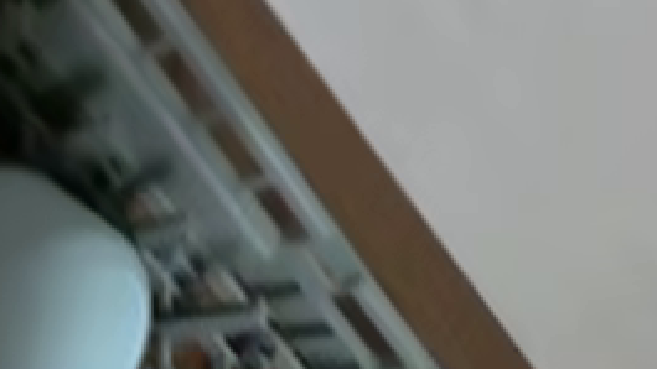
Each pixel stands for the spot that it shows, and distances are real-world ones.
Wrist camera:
Estimate the distance that separates pixel (147, 127) and pixel (214, 149).

Around 3.4 centimeters.

So how far away from us is pixel (214, 149) in this picture?

I'd say 41.1 centimeters.

Tell me how far into the scene pixel (350, 224) sits, measured from the camera.

Its depth is about 56.0 centimeters.

Quick one: depth of pixel (147, 127)?

41.1 centimeters or so.

When you look at this photo, can you tell me which of the two, pixel (229, 132) or pixel (1, 333), is positioned farther away from the camera that took it?

Pixel (229, 132) is deeper.

farther from camera: pixel (415, 204) or pixel (11, 278)?

pixel (415, 204)

Determine the distance from pixel (11, 278) to pixel (350, 224).

About 29.4 centimeters apart.

